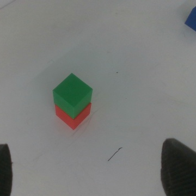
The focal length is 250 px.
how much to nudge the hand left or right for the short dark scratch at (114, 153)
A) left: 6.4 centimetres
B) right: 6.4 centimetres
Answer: B
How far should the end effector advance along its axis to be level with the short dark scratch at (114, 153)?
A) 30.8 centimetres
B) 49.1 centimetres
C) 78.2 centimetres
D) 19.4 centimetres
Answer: A
